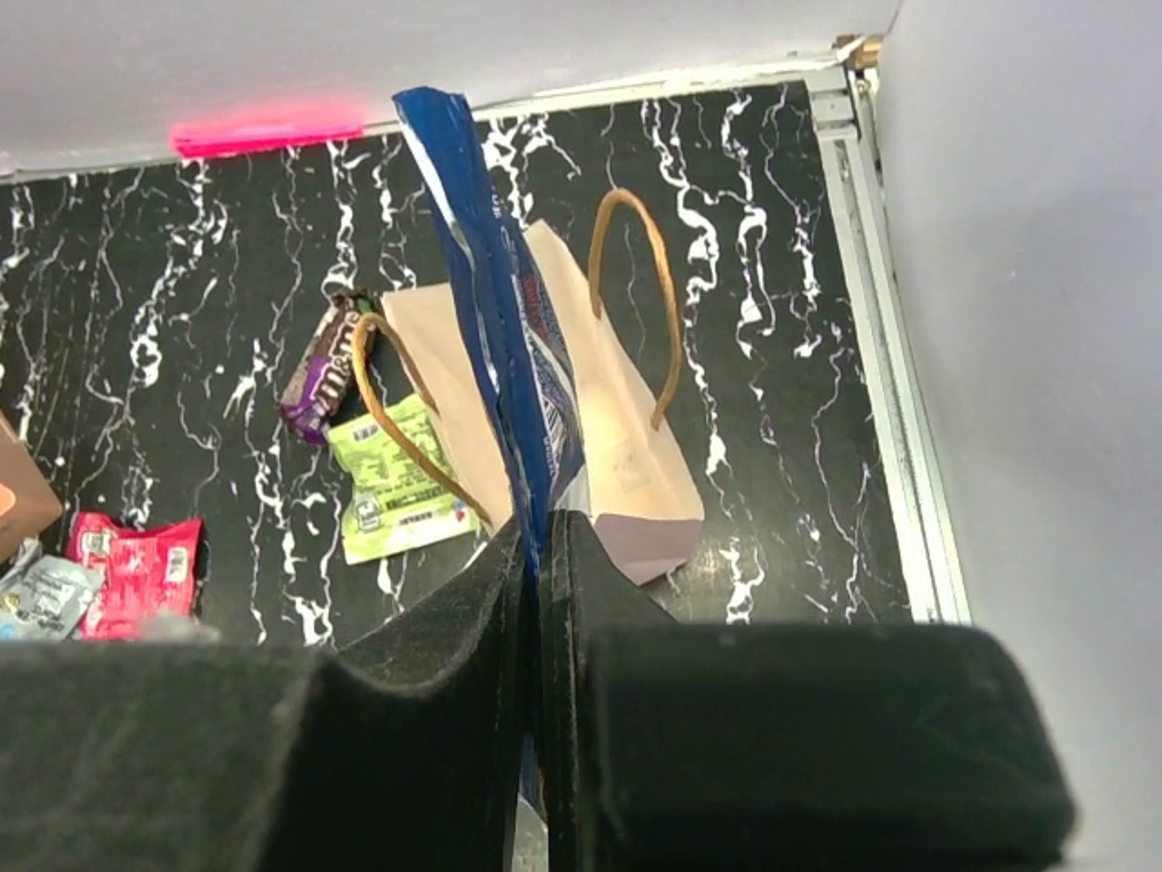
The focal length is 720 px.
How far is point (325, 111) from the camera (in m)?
0.583
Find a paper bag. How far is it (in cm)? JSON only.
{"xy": [29, 507], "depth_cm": 49.4}
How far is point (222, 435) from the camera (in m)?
0.527
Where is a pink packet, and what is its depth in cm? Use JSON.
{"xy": [147, 567], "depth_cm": 49.2}
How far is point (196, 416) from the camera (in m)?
0.533
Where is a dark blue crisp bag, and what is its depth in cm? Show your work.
Position in the image: (511, 327)
Opposite edges: (441, 94), (561, 507)
Apparent size = sqrt((561 - 441)^2 + (507 - 94)^2) = 430 px
Real size ≈ 7.6 cm
Distance from the camera = focal length * real size / apparent size = 720 * 7.6 / 430 = 12.7 cm
